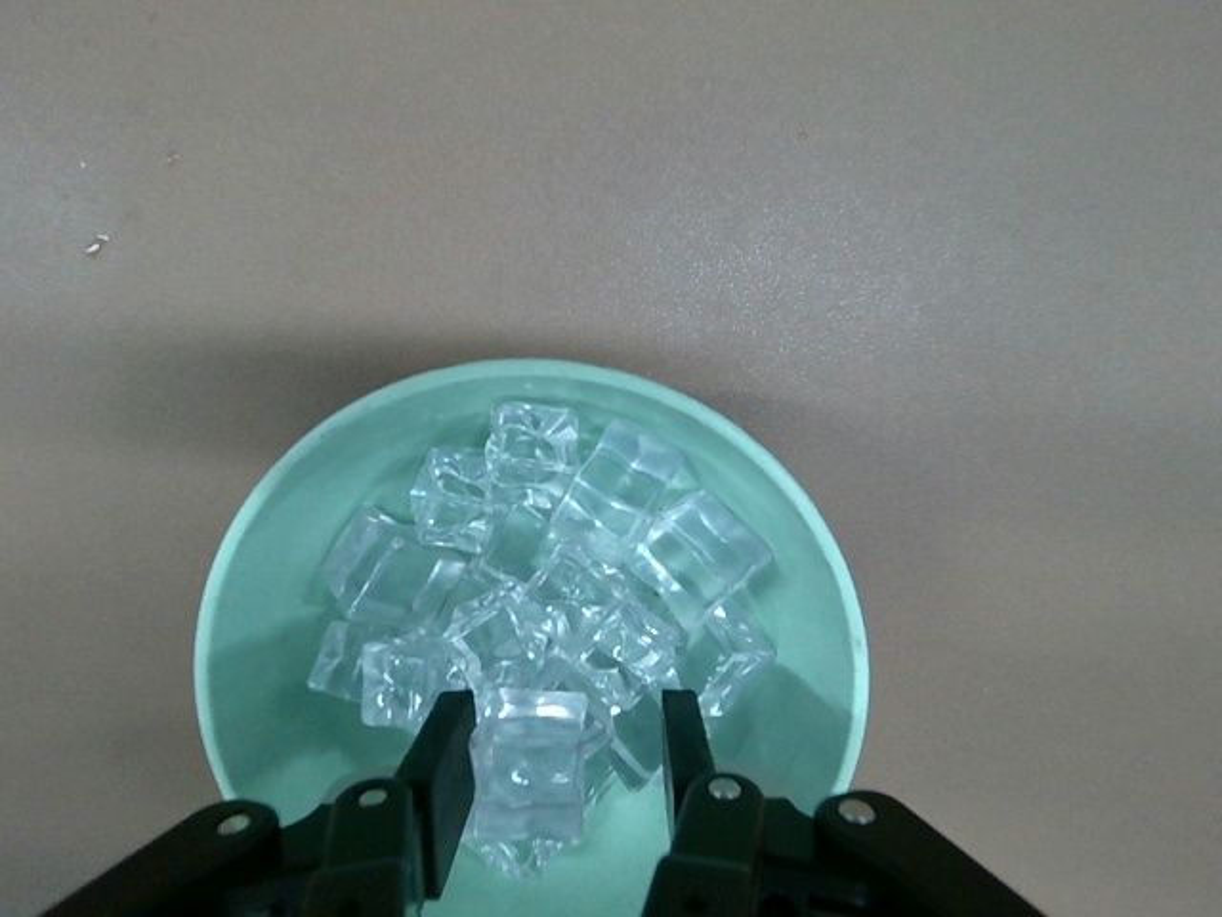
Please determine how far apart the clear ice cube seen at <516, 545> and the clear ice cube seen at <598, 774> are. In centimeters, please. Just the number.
5.8

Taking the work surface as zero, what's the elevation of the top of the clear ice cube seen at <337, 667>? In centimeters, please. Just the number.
2.8

